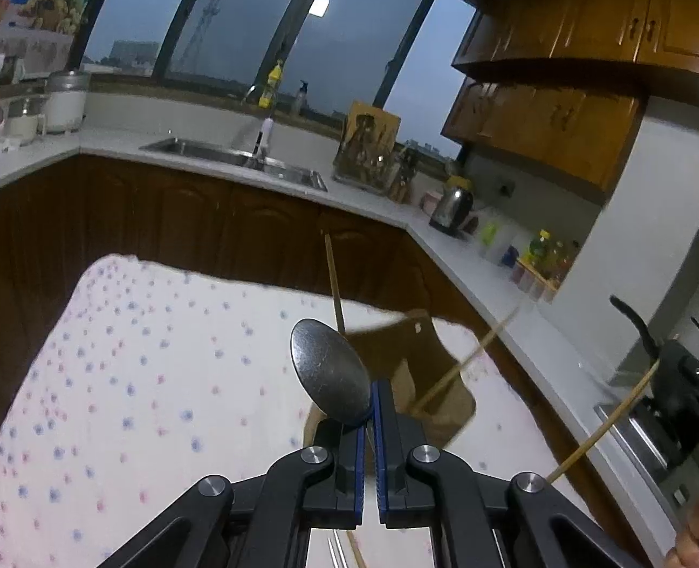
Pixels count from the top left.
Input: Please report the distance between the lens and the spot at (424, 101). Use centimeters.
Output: 184.0
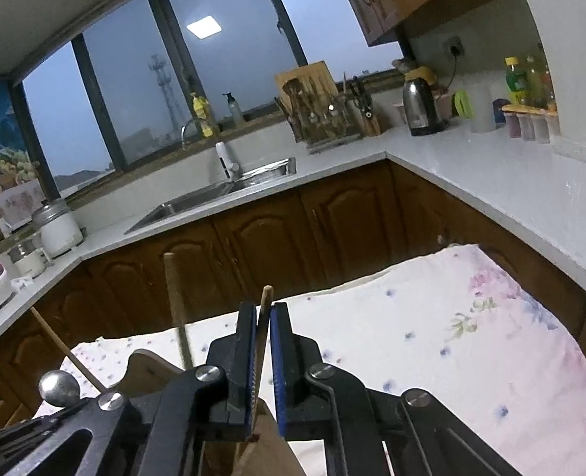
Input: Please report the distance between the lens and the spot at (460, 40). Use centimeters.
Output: 109.0
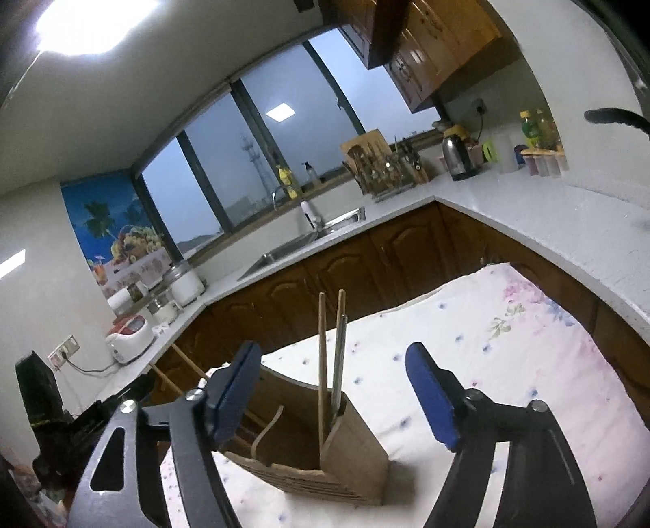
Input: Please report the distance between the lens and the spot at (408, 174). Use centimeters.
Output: 143.5
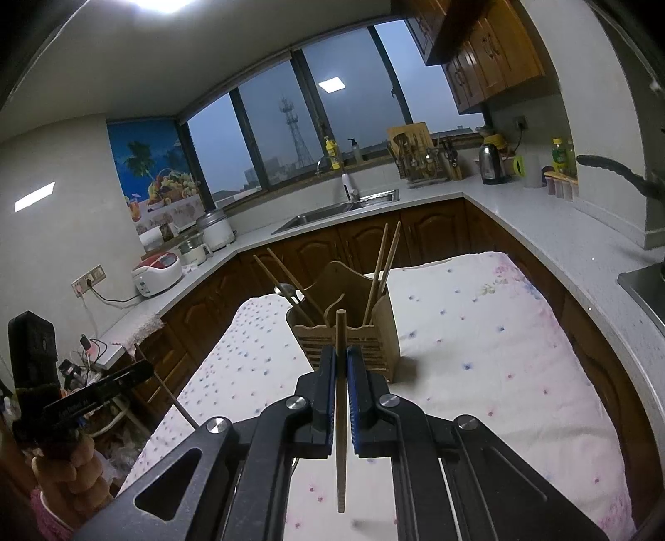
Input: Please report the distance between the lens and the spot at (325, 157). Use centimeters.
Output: 184.6
